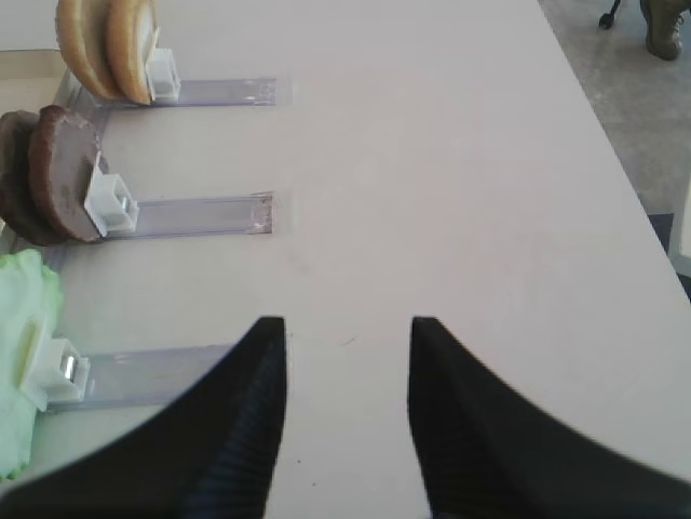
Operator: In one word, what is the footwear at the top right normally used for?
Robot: Walking
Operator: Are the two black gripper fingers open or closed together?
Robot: Open, with a gap between
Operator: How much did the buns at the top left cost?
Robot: The photo doesn't show what the buns cost, so I can't tell.
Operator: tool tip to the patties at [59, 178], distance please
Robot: Approximately 27.7 cm.
